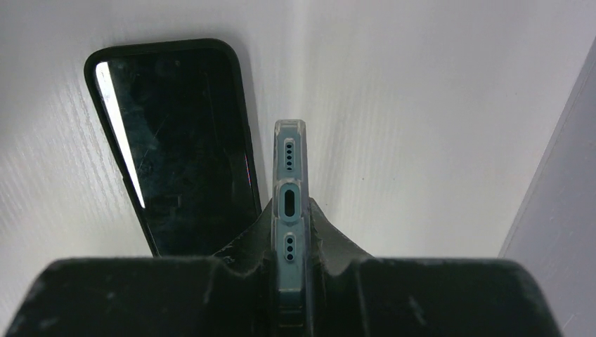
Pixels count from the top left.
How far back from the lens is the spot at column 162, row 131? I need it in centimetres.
about 16.5 cm
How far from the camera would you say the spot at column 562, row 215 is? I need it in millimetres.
about 282 mm
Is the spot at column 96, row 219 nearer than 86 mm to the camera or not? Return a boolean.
false
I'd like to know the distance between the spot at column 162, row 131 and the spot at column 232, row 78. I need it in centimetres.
about 4.8 cm
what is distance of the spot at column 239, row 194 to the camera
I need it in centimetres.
about 19.2 cm
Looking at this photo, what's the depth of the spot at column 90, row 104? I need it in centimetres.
about 16.1 cm
